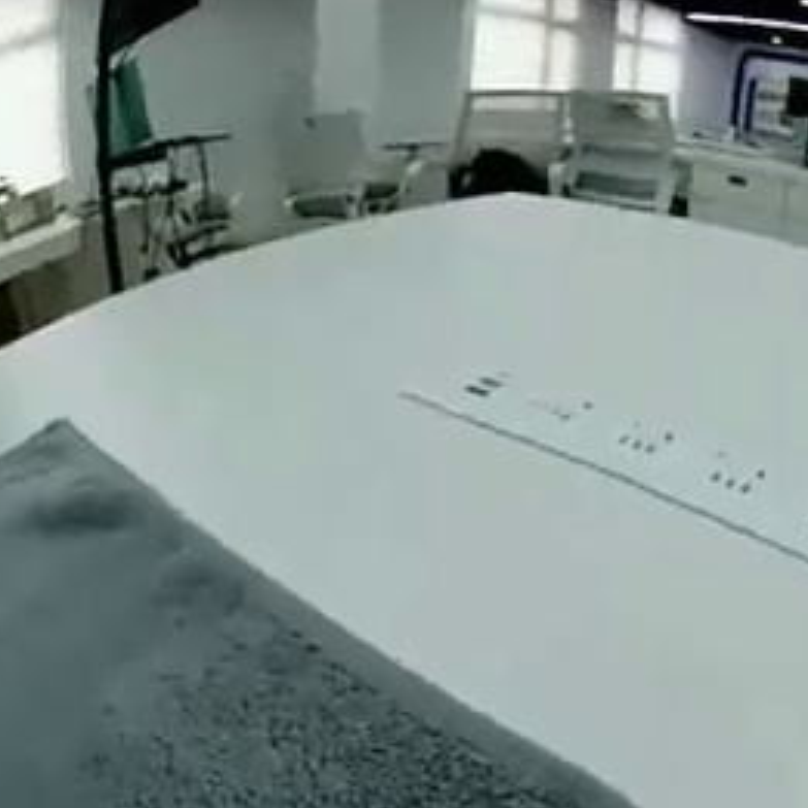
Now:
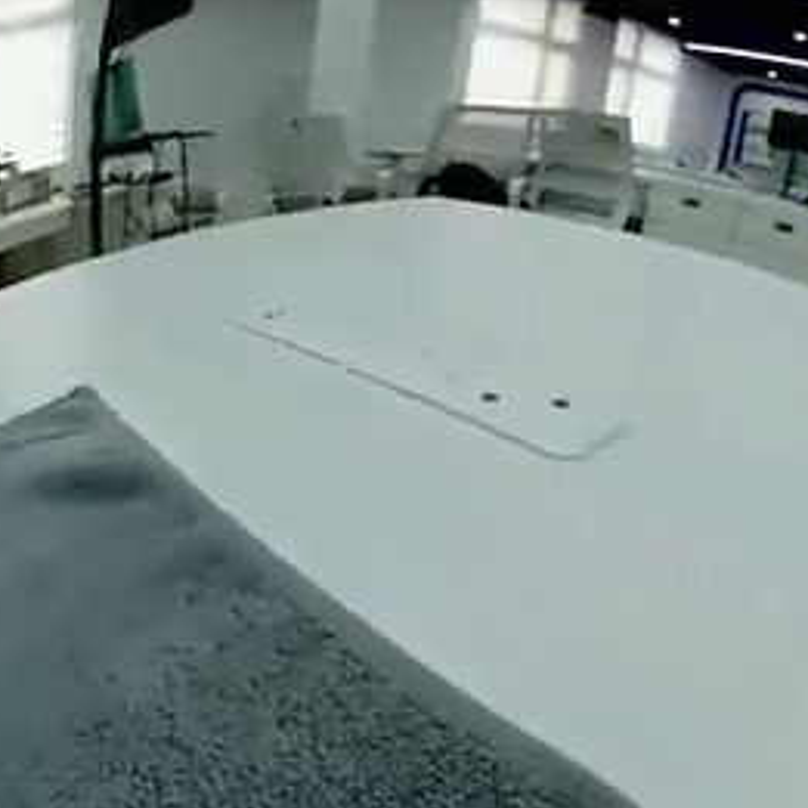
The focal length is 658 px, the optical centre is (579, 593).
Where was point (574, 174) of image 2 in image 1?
[608, 156]
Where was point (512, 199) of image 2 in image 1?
[552, 186]
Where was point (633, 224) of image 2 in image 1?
[678, 207]
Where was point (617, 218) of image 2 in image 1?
[661, 201]
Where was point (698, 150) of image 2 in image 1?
[710, 120]
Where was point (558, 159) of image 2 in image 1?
[589, 141]
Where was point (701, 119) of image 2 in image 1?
[708, 88]
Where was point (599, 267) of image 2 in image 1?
[792, 294]
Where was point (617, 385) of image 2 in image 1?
out of view
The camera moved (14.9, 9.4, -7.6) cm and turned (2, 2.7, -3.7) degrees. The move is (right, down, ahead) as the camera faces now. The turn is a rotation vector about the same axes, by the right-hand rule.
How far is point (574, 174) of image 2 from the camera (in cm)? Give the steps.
In image 1: (608, 156)
Lens distortion: too large to triangulate
Estimated depth ≈ 236.6 cm
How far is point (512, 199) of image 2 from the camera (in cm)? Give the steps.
In image 1: (552, 186)
Lens distortion: too large to triangulate
Estimated depth ≈ 218.1 cm
